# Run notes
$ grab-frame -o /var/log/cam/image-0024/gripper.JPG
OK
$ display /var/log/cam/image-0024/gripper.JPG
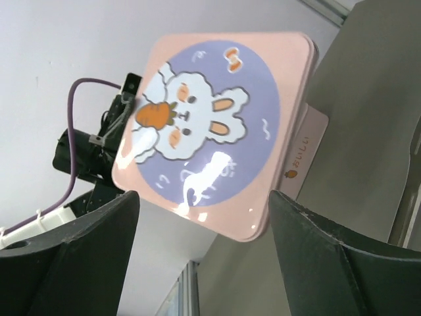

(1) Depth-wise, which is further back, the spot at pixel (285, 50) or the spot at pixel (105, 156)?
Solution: The spot at pixel (105, 156)
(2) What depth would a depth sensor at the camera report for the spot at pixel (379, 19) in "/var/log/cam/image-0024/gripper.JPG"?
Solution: 41.6 centimeters
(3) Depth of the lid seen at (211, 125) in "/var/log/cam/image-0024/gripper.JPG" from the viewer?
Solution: 24.0 centimeters
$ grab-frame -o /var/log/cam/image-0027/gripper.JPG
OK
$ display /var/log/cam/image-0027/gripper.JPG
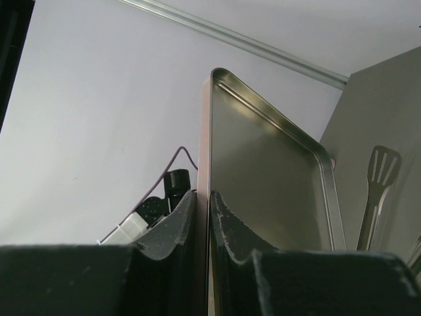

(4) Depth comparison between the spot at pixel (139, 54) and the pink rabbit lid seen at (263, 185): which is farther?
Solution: The spot at pixel (139, 54)
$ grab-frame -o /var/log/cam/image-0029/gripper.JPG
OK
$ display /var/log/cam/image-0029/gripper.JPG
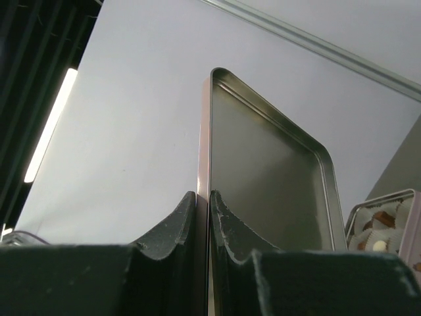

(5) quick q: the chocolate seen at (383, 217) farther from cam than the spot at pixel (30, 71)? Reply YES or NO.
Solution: NO
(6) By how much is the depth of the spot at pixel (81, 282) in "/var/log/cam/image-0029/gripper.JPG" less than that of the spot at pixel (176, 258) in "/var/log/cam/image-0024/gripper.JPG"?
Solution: 72.8 centimeters
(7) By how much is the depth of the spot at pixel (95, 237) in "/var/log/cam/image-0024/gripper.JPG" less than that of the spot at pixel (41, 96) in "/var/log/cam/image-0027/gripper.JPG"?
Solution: 70.8 centimeters
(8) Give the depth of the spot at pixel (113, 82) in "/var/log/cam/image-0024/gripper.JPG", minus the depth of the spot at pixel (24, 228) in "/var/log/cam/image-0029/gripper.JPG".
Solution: -34.3 centimeters
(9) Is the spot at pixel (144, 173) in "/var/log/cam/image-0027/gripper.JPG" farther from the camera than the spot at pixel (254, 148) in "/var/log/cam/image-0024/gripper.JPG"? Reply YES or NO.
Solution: YES
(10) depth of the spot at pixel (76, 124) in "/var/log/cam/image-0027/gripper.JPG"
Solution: 80.5 centimeters
